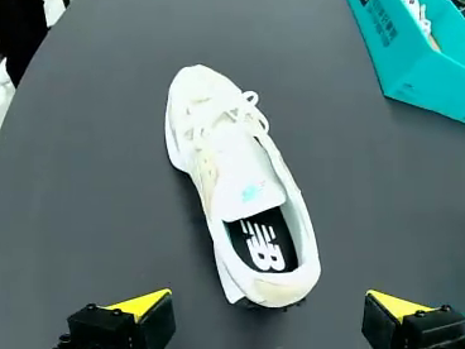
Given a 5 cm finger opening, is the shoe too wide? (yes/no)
yes
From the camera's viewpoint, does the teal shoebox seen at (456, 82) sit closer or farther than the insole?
farther
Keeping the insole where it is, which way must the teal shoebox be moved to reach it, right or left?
left
